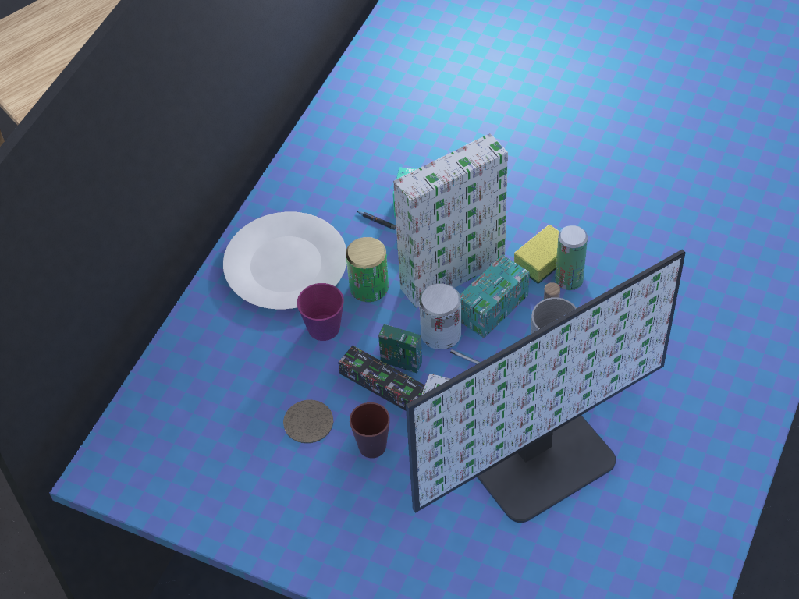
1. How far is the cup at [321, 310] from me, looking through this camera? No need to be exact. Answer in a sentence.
I'd say 9 feet.
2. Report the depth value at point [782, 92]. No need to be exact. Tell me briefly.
Roughly 10 feet from the viewpoint.
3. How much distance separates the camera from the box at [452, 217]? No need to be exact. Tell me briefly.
8 feet, roughly.
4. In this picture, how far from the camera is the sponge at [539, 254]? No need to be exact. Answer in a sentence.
Its depth is about 9 feet.
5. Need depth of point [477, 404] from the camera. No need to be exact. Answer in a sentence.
Its depth is about 7 feet.
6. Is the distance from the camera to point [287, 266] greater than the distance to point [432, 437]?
yes
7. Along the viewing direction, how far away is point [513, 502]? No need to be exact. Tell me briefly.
Roughly 8 feet from the viewpoint.
